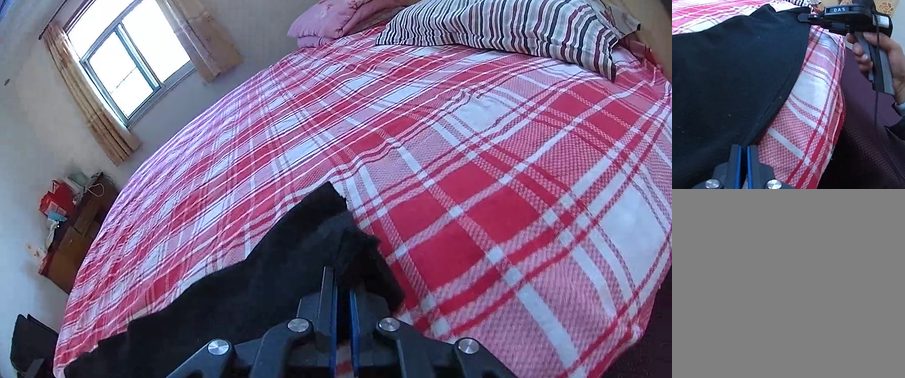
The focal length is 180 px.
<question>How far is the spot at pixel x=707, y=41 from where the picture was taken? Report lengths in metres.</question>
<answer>I'd estimate 0.176 m.</answer>
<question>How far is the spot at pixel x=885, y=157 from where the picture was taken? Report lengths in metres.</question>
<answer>Close to 0.222 m.</answer>
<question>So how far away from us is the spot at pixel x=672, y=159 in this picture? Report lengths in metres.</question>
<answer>Its depth is about 0.093 m.</answer>
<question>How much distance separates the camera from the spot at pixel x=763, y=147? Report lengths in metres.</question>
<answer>Maybe 0.142 m.</answer>
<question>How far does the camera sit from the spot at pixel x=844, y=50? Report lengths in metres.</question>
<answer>Maybe 0.386 m.</answer>
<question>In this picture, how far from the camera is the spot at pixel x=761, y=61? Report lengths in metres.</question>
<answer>It's roughly 0.195 m from the lens.</answer>
